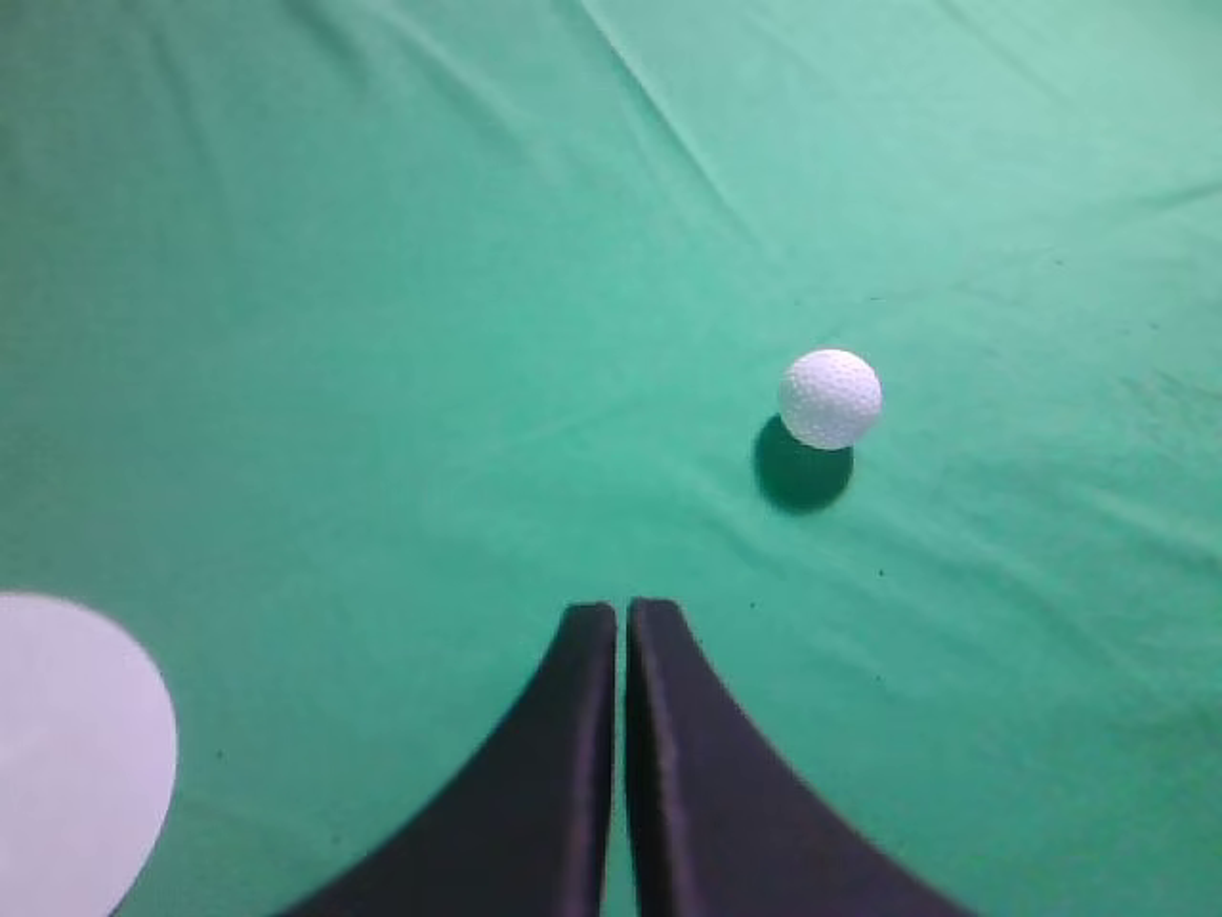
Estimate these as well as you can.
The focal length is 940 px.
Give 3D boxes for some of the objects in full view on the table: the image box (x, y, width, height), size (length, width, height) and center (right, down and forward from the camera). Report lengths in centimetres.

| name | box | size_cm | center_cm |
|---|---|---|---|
| white ball | [779, 350, 103, 101] | [3.5, 2.7, 4.3] | [8.2, -1.6, 36.5] |

